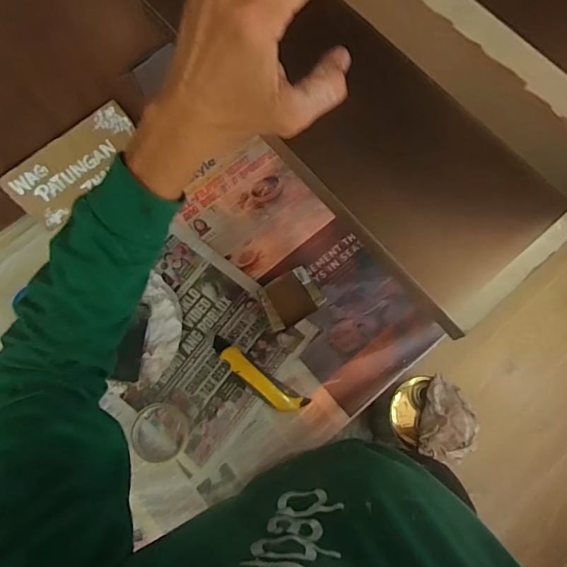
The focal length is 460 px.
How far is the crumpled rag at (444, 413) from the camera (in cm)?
94.9
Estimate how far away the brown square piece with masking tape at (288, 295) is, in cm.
73.8
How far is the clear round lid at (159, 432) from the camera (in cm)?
69.5
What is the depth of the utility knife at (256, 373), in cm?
70.3
